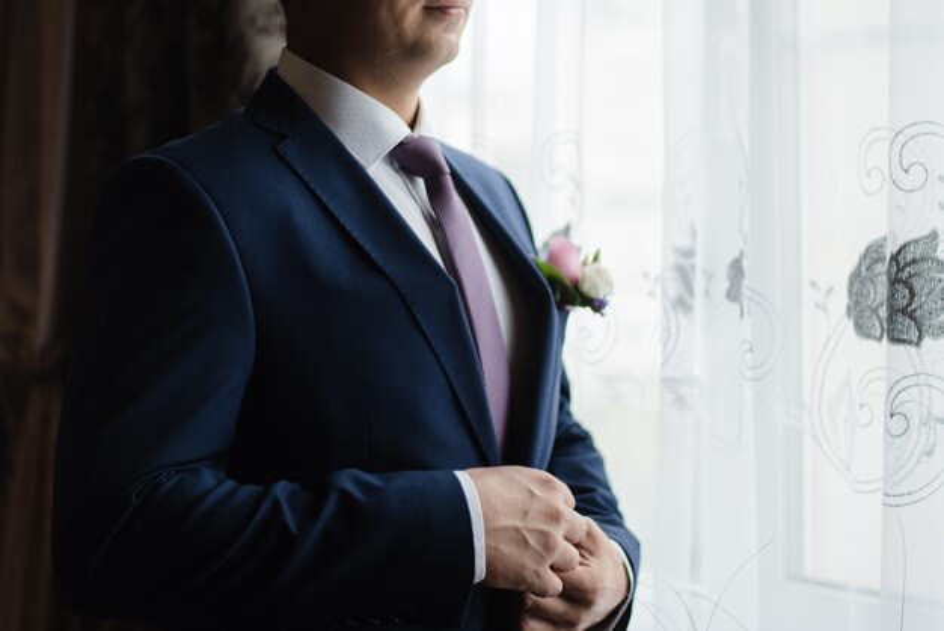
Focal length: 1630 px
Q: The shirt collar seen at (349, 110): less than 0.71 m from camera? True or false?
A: False.
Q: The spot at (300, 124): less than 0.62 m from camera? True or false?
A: False.
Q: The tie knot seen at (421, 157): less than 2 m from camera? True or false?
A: True.
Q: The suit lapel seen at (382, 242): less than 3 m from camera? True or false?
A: True.
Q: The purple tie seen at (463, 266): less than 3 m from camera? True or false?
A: True.
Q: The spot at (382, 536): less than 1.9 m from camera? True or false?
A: True.
